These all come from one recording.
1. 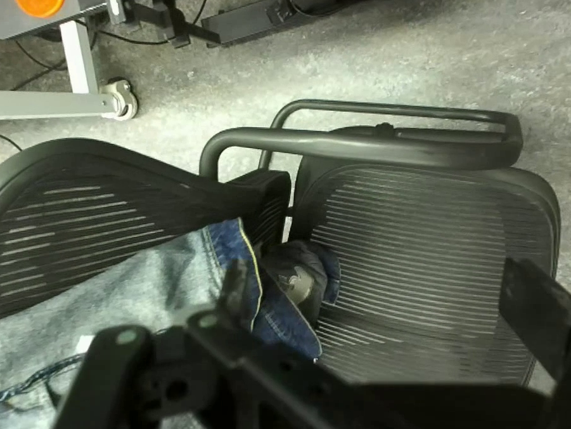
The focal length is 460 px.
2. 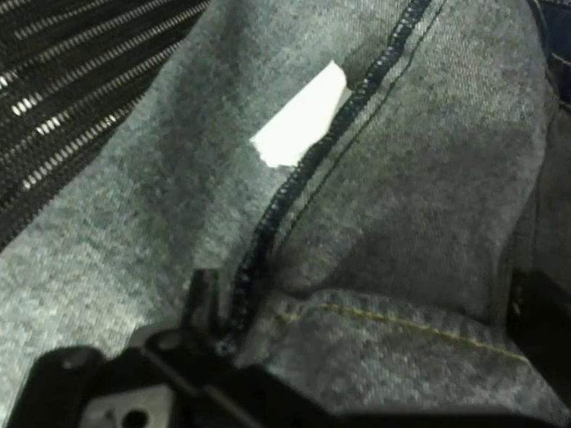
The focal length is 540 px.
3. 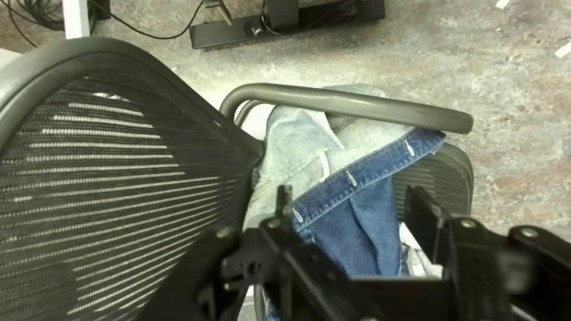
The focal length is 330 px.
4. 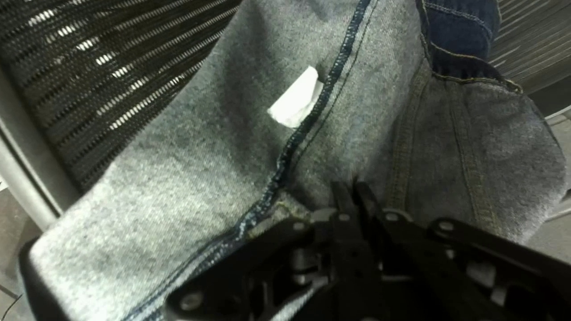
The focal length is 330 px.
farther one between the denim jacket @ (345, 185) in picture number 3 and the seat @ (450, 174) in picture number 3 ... The seat.
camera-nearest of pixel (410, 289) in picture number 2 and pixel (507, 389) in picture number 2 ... Pixel (507, 389) in picture number 2.
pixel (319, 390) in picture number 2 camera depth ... 5 inches.
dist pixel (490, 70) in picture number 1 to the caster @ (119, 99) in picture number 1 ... 38 inches.
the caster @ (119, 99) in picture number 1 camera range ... 50 inches.
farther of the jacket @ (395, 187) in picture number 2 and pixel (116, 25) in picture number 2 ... Pixel (116, 25) in picture number 2.
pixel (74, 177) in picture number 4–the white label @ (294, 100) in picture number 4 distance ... 5 inches.
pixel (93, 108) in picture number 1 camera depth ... 47 inches.
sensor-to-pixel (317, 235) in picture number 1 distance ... 34 inches.
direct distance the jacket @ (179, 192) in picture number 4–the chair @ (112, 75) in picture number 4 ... 3 inches.
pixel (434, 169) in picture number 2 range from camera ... 7 inches.
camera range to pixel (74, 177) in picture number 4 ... 6 inches.
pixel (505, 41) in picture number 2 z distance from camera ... 8 inches.
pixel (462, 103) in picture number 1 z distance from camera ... 44 inches.
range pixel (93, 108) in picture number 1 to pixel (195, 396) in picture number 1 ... 48 inches.
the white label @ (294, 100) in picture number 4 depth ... 7 inches.
